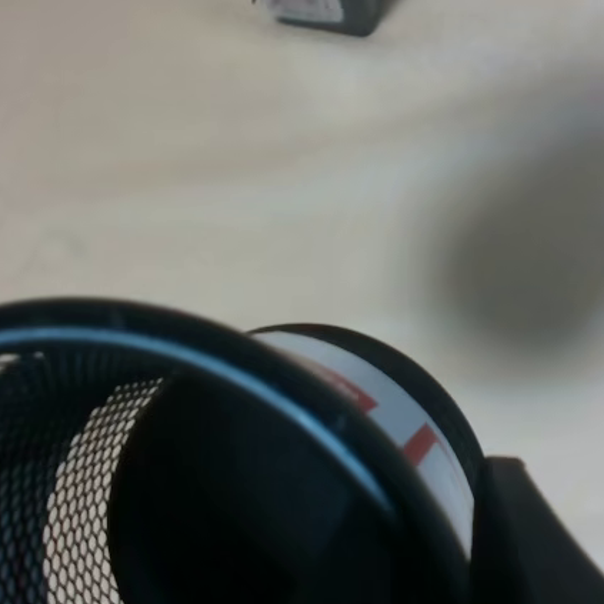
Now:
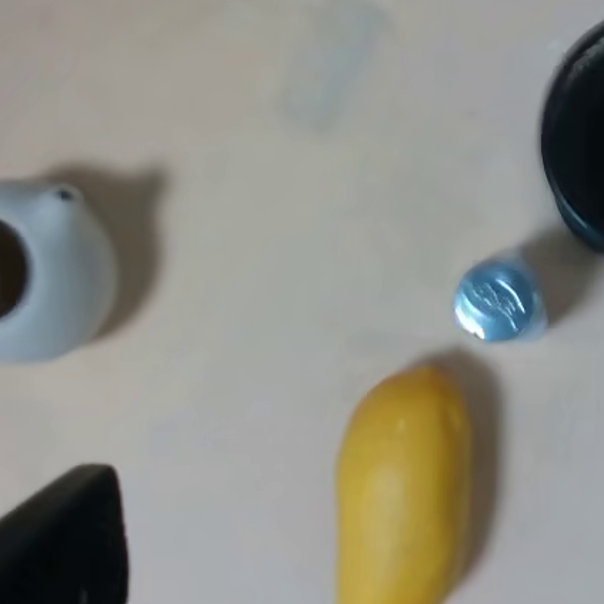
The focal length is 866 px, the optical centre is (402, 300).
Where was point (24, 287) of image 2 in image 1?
out of view
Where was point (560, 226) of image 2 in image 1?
out of view
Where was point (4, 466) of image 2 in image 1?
out of view
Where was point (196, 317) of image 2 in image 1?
out of view
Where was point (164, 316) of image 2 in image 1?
out of view
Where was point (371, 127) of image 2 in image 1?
out of view
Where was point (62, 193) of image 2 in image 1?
out of view
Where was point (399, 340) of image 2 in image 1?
out of view
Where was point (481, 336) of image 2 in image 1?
out of view
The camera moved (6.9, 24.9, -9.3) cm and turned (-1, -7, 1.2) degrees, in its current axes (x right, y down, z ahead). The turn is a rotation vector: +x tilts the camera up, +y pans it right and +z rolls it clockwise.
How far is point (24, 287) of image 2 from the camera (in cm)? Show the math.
Match in image 1: out of view, so can't triangulate
Depth ≈ 40.5 cm
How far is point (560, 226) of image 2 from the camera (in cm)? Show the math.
Match in image 1: out of view, so can't triangulate
Depth ≈ 41.3 cm
